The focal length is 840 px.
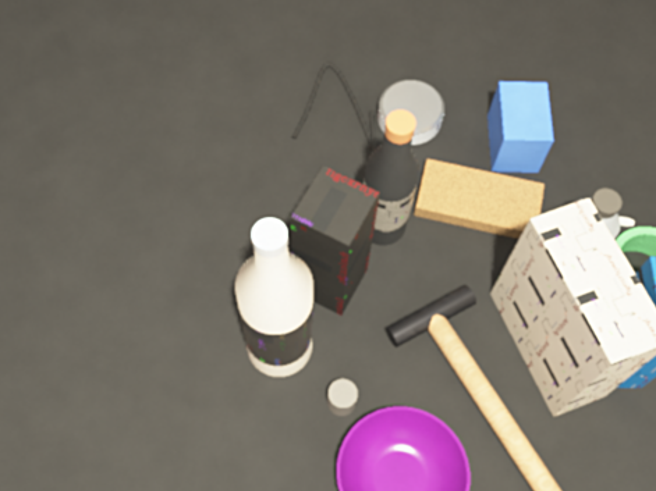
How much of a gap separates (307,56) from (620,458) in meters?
0.652

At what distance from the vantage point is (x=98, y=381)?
0.963 meters

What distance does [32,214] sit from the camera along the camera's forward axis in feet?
3.452

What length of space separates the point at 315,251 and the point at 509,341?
0.277m

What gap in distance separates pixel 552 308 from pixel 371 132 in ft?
1.210

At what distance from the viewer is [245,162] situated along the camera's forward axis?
1.092 meters

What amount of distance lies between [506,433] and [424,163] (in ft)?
1.191

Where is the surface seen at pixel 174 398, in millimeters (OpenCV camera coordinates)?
(-175, 175, 957)

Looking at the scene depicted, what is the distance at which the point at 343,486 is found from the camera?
886 millimetres

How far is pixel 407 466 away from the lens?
92.8 centimetres

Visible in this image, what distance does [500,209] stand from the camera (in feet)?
3.430

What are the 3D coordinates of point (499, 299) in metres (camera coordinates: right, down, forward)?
(0.202, 0.064, 0.999)

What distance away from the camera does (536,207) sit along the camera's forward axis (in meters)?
1.047

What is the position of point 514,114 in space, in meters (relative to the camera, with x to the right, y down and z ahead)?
(0.230, -0.162, 1.039)

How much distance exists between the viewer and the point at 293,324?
82.5cm

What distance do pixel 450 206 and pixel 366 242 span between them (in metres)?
0.169

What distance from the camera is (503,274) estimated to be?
95.9 cm
